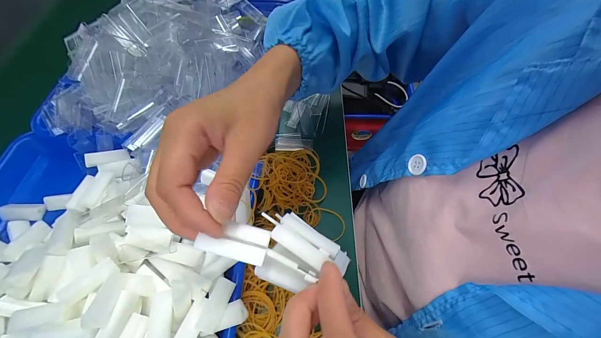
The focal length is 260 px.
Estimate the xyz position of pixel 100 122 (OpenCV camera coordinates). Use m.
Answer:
(-0.258, -0.060, 0.340)

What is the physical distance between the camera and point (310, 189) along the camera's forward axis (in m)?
0.346

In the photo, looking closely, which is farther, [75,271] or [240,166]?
[75,271]

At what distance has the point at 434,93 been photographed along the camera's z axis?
0.283 meters

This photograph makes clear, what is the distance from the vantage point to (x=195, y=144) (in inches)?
6.27

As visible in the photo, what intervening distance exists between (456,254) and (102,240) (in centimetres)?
32.6

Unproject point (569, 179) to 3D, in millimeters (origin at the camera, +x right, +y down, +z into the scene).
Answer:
(155, 6, 152)

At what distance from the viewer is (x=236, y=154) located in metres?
0.166

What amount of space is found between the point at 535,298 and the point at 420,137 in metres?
0.147

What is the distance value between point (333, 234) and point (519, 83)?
231mm

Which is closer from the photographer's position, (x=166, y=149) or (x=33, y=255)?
(x=166, y=149)

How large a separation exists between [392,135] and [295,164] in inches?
5.63

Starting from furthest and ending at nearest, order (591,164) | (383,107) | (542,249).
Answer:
1. (383,107)
2. (542,249)
3. (591,164)

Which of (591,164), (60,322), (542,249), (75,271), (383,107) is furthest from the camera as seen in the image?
(383,107)

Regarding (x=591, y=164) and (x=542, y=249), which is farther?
(x=542, y=249)

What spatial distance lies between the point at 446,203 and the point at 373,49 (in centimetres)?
18.1

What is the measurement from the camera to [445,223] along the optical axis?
22.0 centimetres

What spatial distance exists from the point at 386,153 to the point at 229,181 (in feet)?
0.757

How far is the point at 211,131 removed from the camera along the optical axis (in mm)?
168

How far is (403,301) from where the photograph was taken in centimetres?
28.5

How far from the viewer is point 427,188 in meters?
0.239

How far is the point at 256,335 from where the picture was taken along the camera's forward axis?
267 mm

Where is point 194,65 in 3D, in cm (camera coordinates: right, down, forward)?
(-13.9, -13.6, 34.6)
